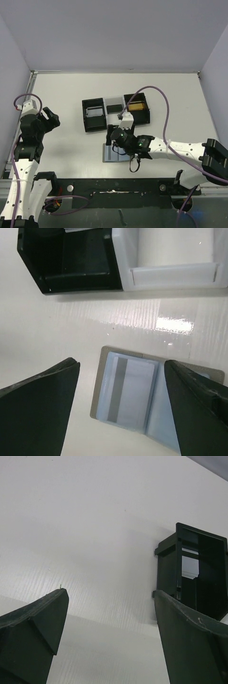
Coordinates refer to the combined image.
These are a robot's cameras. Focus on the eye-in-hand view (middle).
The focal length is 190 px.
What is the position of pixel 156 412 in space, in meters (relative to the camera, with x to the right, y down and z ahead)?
(0.052, 0.088, 0.229)

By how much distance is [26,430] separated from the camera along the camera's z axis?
0.243 ft

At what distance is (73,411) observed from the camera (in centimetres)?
28.0

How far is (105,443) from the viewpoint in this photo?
0.858ft

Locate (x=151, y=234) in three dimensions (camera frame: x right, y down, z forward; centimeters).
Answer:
(5.2, -14.9, 25.3)

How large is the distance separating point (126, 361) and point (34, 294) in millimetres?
193

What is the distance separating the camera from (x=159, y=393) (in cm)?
22.9

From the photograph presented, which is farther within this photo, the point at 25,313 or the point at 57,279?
the point at 25,313

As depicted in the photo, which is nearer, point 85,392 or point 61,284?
point 61,284

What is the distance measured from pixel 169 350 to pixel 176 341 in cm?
1.4

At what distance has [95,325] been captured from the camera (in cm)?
27.6

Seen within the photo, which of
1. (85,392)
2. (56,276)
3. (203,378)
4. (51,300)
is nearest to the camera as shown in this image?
(203,378)

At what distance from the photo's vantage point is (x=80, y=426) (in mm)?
275

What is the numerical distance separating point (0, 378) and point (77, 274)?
0.226m

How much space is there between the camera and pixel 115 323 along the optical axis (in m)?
0.266

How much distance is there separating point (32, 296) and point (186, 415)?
301 mm

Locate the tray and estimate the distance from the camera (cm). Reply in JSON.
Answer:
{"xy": [173, 276], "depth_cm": 20.7}

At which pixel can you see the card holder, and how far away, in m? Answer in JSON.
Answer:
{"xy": [96, 392], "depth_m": 0.268}

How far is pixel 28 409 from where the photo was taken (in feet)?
0.246
